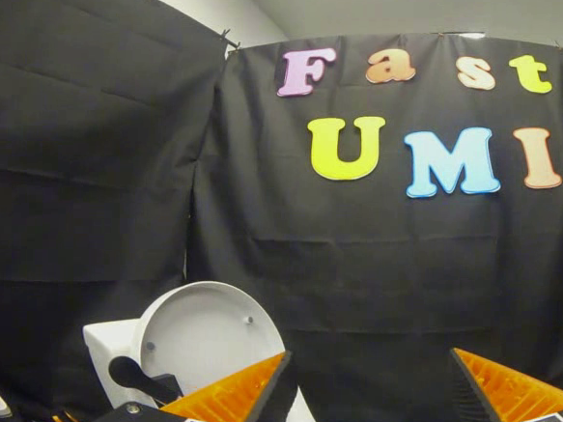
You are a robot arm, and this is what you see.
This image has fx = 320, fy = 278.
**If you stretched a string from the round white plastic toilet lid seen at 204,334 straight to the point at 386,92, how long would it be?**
About 1.35 m.

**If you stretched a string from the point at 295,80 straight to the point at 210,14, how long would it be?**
About 1.37 m.

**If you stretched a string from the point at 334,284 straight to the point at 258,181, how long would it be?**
About 0.56 m.

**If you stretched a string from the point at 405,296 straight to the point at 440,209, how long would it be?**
About 0.40 m.

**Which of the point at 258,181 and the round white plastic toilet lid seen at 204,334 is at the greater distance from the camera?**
The point at 258,181.

